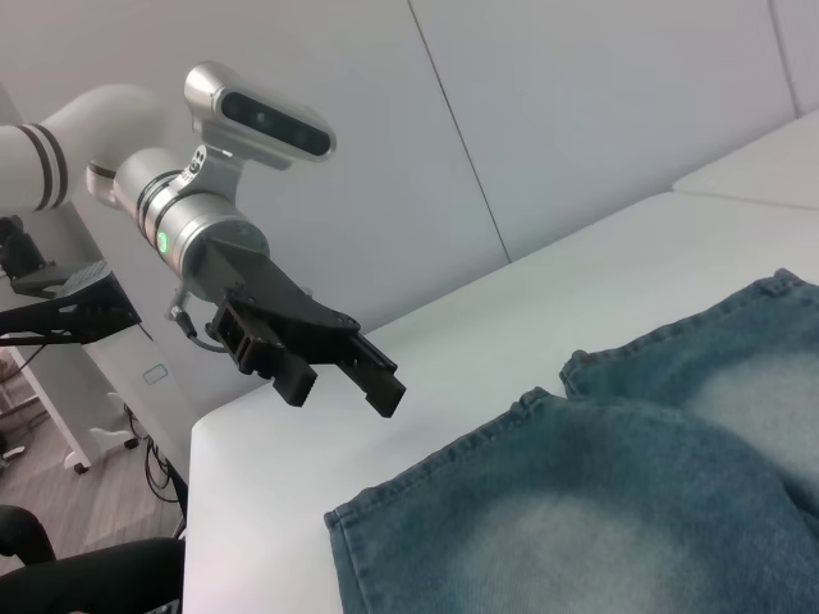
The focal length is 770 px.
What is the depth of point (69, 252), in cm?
235.7
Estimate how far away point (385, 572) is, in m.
0.45
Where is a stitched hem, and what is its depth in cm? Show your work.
Location: (774, 287)
Endpoints: (562, 379), (788, 271)
Span in pixels = sqrt((788 - 562)^2 + (379 - 271)^2) = 250 px
Physical span: about 18.4 cm
Depth = focal length * physical span / span in pixels = 770 * 18.4 / 250 = 56.7 cm
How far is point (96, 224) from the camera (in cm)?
75.7
